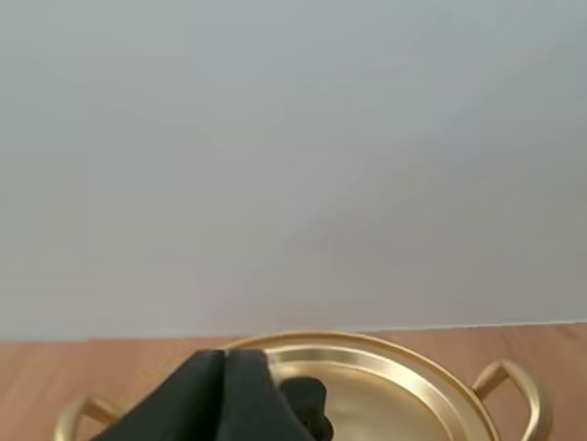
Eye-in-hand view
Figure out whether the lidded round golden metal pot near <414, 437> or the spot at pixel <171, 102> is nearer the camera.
The lidded round golden metal pot near <414, 437>
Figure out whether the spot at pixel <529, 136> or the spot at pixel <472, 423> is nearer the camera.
The spot at pixel <472, 423>
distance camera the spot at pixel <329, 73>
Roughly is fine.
381 mm
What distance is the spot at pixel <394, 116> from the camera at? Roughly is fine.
393 mm
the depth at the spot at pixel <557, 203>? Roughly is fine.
419 mm
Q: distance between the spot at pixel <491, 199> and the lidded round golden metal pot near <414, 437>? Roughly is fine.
206 mm
